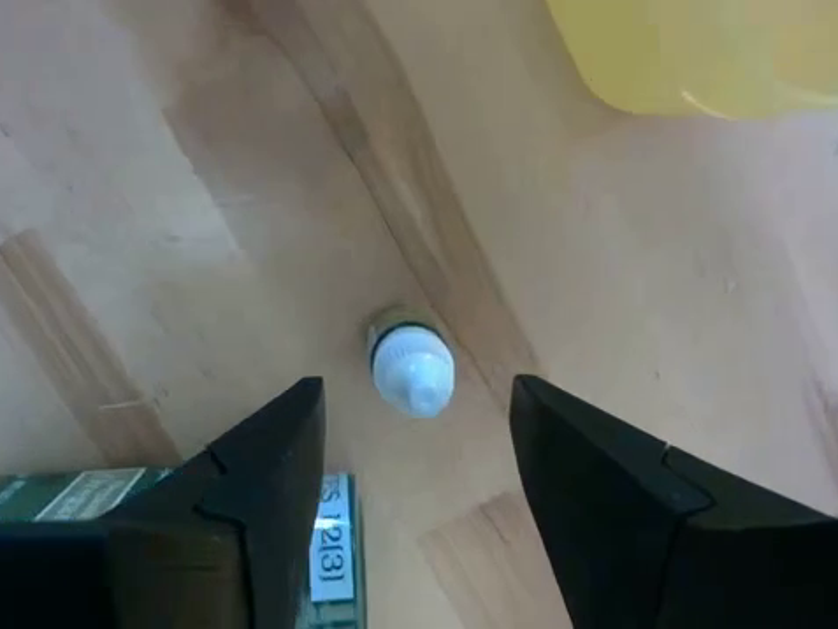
Query: What's the z-distance of the tiny white-capped bottle at 410,369 from the camera? (in centimetres)
Result: 11.4
Query: What horizontal-and-vertical displacement aligns the gripper with the tiny white-capped bottle at 410,369? (in centimetres)
Result: left 0.3, up 0.4
Query: Is the pointing axis of your fingers within 5 cm of the green box at 83,498? Write 1 for yes and 0 for no.
Result: 0
Query: Estimate how much forward motion is left before the fingertips come level with the green box at 83,498. (in centimetres)
Result: 1.7
